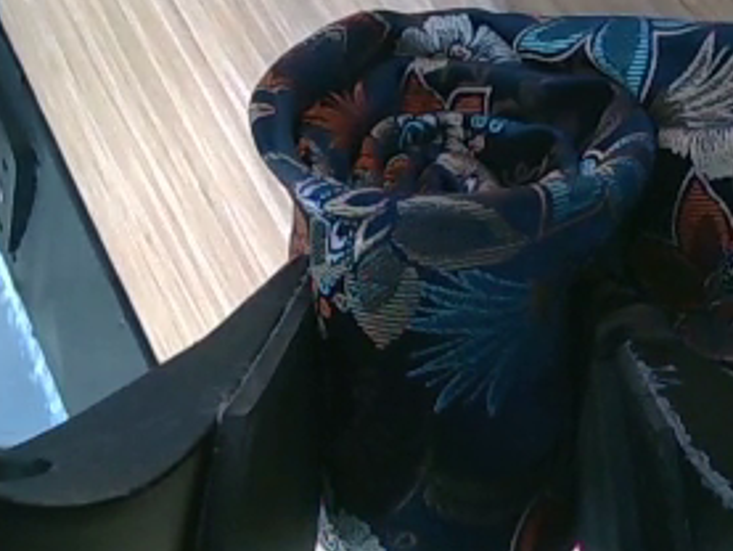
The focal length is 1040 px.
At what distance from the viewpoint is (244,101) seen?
0.840ft

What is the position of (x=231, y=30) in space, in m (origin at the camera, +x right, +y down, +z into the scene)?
(-0.033, -0.060, 0.252)

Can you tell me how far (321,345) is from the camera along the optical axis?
119mm

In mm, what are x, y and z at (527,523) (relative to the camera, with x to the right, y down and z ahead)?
(19, 29, 126)

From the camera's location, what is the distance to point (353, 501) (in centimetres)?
12.5

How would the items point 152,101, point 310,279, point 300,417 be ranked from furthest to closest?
point 152,101
point 310,279
point 300,417

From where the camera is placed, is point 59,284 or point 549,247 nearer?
point 549,247

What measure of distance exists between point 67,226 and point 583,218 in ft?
1.056

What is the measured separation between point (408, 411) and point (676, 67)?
5.4cm

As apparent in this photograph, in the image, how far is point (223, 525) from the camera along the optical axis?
2.96 inches

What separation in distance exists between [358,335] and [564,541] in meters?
0.040

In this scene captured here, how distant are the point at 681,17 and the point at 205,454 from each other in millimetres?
91

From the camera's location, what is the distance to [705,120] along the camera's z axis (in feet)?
0.401

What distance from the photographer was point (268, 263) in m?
0.268

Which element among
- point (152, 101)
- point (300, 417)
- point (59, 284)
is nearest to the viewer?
point (300, 417)

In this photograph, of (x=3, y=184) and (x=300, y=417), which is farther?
(x=3, y=184)

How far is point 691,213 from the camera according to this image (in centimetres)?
12.1

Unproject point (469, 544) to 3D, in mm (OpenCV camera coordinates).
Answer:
(12, 31, 125)

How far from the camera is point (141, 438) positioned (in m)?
0.084

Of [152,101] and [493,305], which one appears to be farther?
[152,101]

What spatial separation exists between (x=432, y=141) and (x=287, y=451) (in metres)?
0.055

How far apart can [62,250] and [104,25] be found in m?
0.121

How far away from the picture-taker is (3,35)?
42.5cm
